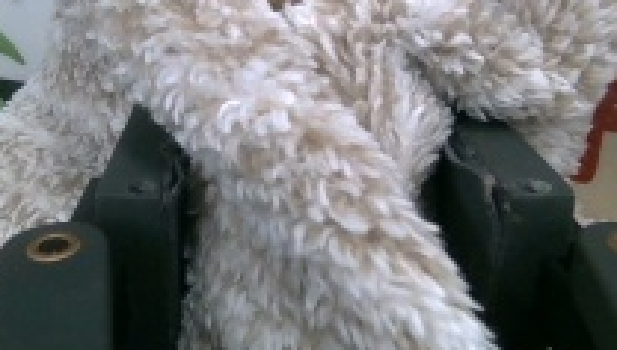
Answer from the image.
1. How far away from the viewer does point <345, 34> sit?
8.3 centimeters
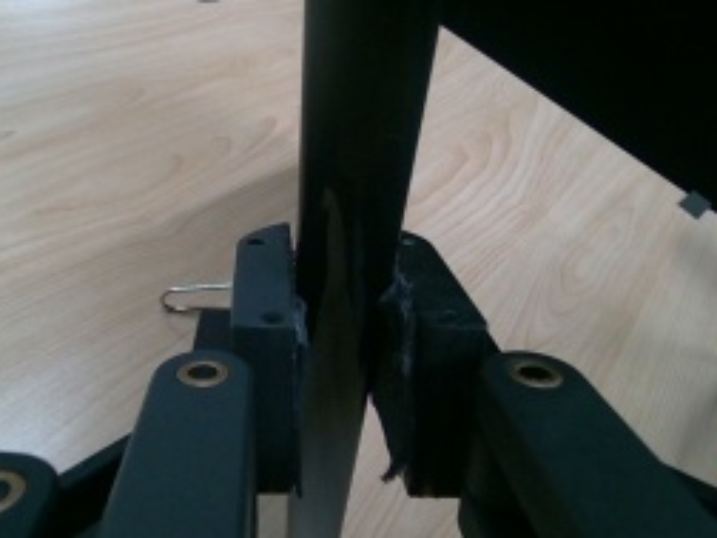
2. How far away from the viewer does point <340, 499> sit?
11.5 centimeters
